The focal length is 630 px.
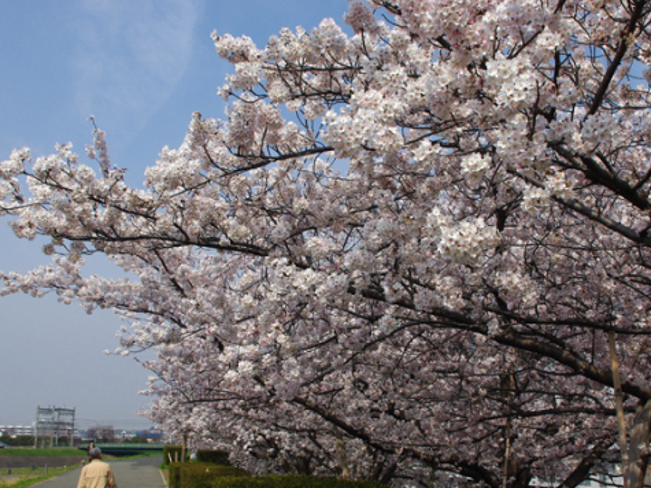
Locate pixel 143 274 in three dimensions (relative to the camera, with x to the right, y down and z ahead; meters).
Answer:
(-2.95, 0.51, 10.41)

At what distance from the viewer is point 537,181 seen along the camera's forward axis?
3.76 m

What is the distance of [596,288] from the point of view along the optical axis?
18.7 feet

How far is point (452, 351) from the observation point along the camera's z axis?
25.6 ft

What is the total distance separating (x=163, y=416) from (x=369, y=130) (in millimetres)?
17053

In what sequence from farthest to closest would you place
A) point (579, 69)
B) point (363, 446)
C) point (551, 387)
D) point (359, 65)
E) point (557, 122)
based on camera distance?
point (363, 446) → point (551, 387) → point (359, 65) → point (579, 69) → point (557, 122)

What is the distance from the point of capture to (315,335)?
7521mm

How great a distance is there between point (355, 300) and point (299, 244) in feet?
3.31

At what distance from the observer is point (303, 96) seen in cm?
596

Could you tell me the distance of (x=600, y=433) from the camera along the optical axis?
8062mm

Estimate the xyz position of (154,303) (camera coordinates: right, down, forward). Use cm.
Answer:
(-276, 97, 1034)

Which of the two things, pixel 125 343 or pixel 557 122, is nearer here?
pixel 557 122

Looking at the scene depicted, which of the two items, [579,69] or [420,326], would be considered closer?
[579,69]

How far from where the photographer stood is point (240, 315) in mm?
7569

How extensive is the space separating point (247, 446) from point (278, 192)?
8.11 metres

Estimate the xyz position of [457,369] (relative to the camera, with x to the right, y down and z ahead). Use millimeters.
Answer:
(1488, 1420, 6938)

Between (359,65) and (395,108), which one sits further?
(359,65)

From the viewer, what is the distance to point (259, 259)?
8.03 m

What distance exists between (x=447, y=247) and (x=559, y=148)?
0.95 meters

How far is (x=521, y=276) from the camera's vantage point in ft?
17.1

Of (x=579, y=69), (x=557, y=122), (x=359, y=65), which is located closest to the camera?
(x=557, y=122)

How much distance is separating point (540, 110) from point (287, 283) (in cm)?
237

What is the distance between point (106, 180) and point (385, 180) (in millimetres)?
2947
